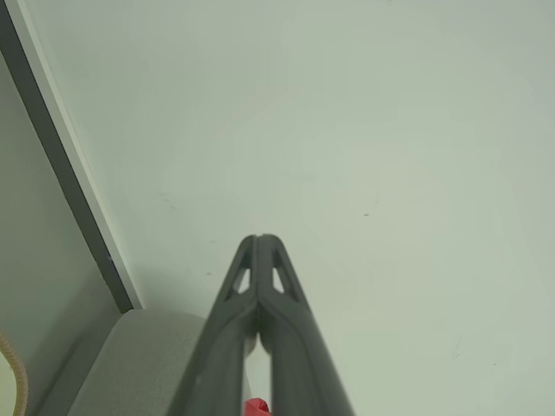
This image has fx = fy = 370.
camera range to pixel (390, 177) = 27 in
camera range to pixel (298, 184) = 27 in
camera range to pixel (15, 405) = 16 in
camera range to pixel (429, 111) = 24 in
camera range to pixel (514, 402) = 38 in
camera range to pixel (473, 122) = 25 in
